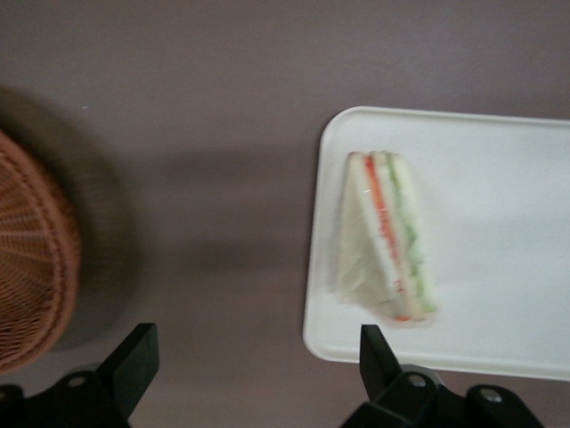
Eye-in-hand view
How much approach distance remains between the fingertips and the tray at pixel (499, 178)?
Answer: 17 centimeters
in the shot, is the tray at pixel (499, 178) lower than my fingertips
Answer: No
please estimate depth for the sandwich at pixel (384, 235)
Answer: 33 centimeters
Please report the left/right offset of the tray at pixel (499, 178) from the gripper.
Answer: 21 centimeters to the right
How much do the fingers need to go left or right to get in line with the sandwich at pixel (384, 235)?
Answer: 11 centimeters to the right
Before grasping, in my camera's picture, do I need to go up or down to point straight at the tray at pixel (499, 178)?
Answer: Up
